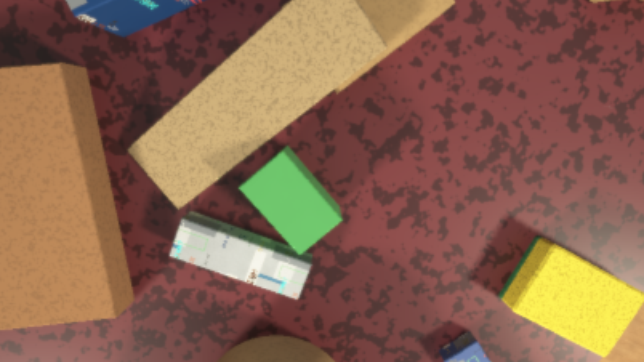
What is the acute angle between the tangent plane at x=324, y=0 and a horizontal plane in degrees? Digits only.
18
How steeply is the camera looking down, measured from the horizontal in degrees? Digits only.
82
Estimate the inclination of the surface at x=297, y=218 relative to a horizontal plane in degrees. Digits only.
0
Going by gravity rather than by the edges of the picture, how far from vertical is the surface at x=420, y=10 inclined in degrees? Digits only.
90
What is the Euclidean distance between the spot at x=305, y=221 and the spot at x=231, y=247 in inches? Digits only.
2.3
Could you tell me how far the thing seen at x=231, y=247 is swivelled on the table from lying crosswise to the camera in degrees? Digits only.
21
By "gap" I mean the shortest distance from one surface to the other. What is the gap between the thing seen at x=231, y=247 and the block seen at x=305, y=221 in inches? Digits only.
0.4
